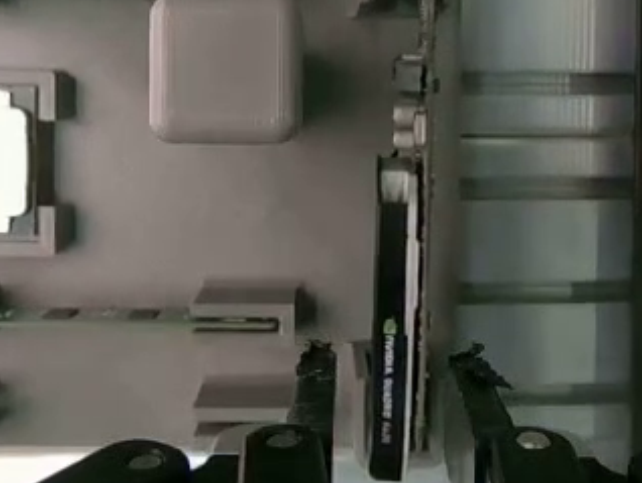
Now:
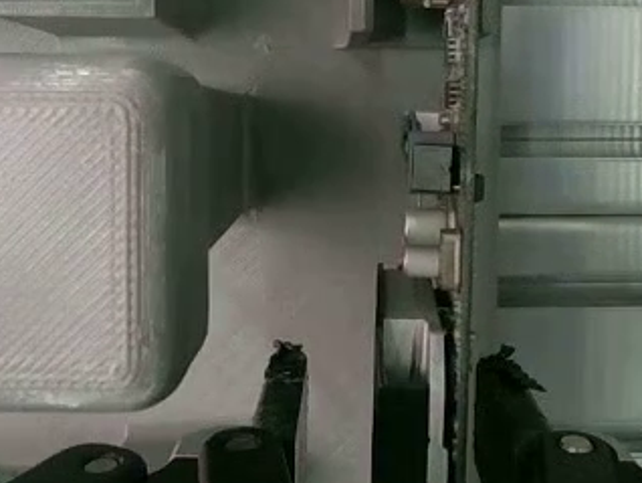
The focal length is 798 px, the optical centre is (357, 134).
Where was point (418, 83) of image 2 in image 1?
[404, 39]
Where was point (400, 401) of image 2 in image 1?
[390, 209]
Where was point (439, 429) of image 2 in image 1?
[413, 229]
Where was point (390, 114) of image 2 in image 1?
[385, 59]
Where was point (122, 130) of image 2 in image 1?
[277, 22]
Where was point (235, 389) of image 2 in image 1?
[277, 254]
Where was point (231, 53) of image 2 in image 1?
hidden
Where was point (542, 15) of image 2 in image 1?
out of view
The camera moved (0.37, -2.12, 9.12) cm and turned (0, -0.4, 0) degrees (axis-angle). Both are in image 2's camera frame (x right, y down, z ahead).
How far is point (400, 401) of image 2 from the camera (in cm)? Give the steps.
Same point in image 1: (390, 209)
Lens distortion: small
With the camera's turn undone = (390, 209) rotated by (0, 0.4, 0) degrees = (396, 209)
Parallax in y = 209 - 401 = -192 px
Pixels from centre = 209 - 134 = 75 px
Depth = (focal length * move down - pixels from centre * move ahead) / parallax = (798 * (-2.12) - 75 * 9.12) / (-192) = (-1691.76 - 684) / (-192) = -2375.76 / (-192) = 12.4 cm
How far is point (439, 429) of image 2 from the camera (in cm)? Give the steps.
Same point in image 1: (413, 229)
Lens distortion: small
With the camera's turn undone = (413, 229) rotated by (0, 0.4, 0) degrees = (419, 229)
Parallax in y = 229 - 429 = -200 px
Pixels from centre = 229 - 134 = 95 px
Depth = (focal length * move down - pixels from centre * move ahead) / parallax = (798 * (-2.12) - 95 * 9.12) / (-200) = (-1691.76 - 866.4) / (-200) = -2558.16 / (-200) = 12.8 cm
